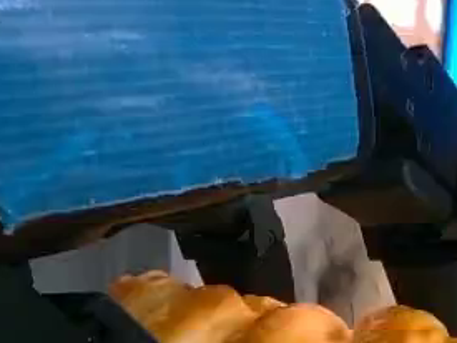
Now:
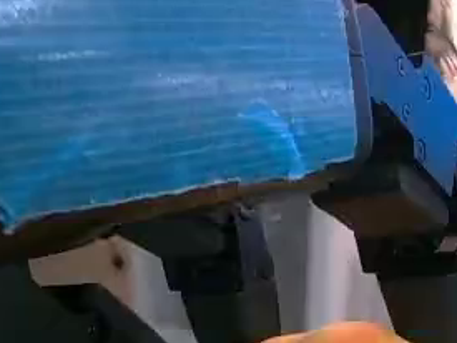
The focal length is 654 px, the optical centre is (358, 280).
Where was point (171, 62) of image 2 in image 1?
on the gripper
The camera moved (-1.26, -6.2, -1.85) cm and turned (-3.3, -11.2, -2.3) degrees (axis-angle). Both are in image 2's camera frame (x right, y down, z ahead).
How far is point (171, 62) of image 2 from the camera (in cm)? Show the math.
In image 1: it moves with the camera, so can't triangulate
Depth by eye ≈ 6.1 cm
